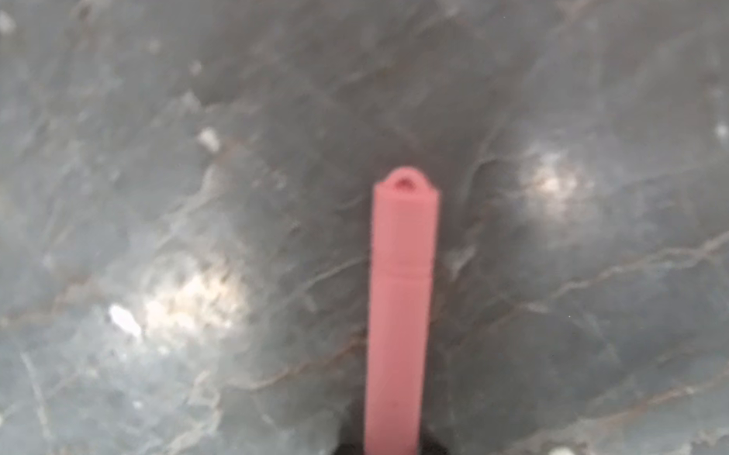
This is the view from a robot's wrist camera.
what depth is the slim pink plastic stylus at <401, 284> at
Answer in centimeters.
7.9 centimeters
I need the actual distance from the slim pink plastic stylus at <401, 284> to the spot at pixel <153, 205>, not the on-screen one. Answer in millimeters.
37 millimeters
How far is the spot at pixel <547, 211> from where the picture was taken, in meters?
0.075 meters
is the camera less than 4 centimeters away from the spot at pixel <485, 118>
no
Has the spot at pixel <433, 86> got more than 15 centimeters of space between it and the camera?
no
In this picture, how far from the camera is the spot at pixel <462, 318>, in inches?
3.3 inches
